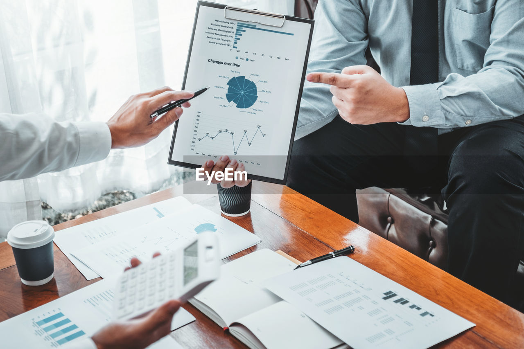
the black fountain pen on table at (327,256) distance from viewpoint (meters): 1.19
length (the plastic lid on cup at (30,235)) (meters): 0.08
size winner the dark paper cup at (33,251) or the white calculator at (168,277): white calculator
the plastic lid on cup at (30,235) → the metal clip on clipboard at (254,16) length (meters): 0.62
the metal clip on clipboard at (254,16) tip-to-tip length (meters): 0.13
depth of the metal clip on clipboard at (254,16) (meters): 1.33
